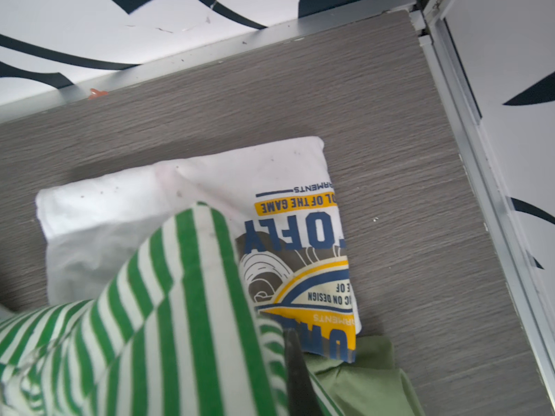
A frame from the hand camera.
From the look of it, the white printed shirt at 185,191 is 194 mm from the camera.
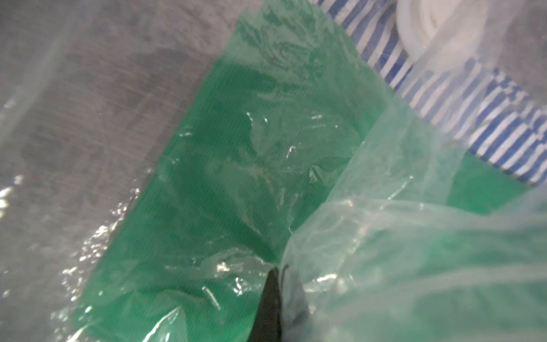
From the look of it, the blue-striped garment at 506,137 is 134 mm from the camera.
